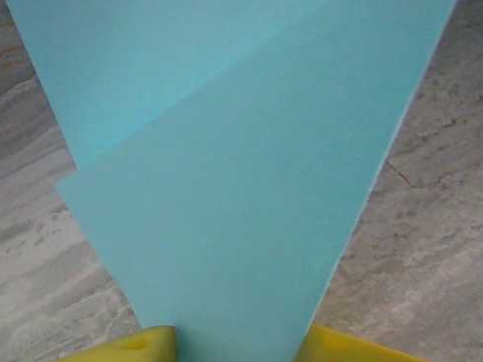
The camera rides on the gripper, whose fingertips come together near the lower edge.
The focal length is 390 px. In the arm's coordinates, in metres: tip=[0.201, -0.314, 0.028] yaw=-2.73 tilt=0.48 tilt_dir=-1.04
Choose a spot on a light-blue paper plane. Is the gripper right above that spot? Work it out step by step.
Light-blue paper plane: pixel (198, 219)
Going straight down, the gripper lands at: (233, 340)
Offset right in the image ≈ -0.008 m
Offset up in the image ≈ 0.031 m
Image right, in the arm's axes = (cos(yaw), sin(yaw)) = (cos(-2.73), sin(-2.73)) = (-0.916, -0.400)
Image up, in the arm's axes = (-sin(yaw), cos(yaw)) = (0.400, -0.916)
Move = offset right × image right + offset up × image up = -0.008 × (-0.916, -0.400) + 0.031 × (0.400, -0.916) = (0.020, -0.025) m
New position = tip + move = (0.201, -0.314) + (0.020, -0.025) = (0.221, -0.339) m
Length of the move = √(0.020² + (-0.025)²) = 0.032 m
Lined up (within 0.02 m)? 0.032 ≥ 0.02, so no
